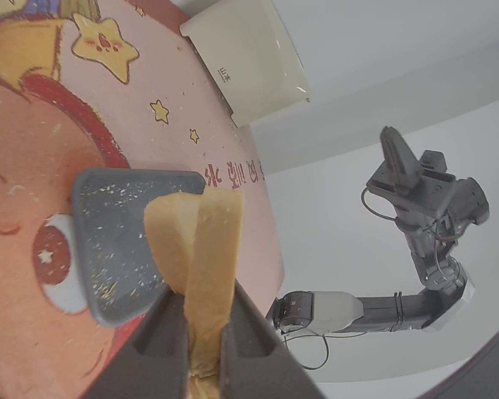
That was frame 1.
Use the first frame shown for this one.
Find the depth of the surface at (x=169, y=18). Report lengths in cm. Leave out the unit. 26.8
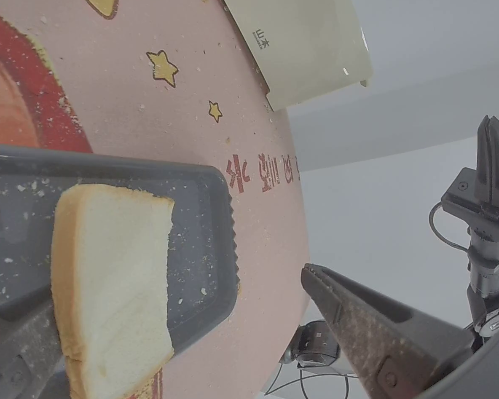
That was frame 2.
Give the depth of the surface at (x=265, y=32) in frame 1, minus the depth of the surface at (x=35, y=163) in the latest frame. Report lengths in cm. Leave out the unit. 23.7
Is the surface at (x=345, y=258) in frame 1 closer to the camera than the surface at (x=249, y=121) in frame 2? No
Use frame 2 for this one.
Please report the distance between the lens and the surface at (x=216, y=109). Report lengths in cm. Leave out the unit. 18.6
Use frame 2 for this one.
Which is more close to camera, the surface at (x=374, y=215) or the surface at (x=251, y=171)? surface at (x=251, y=171)
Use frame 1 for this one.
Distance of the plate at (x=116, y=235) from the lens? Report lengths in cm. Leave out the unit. 14.3
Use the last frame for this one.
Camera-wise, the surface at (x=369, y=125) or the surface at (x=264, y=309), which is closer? surface at (x=264, y=309)
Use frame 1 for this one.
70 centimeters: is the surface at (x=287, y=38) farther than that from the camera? No
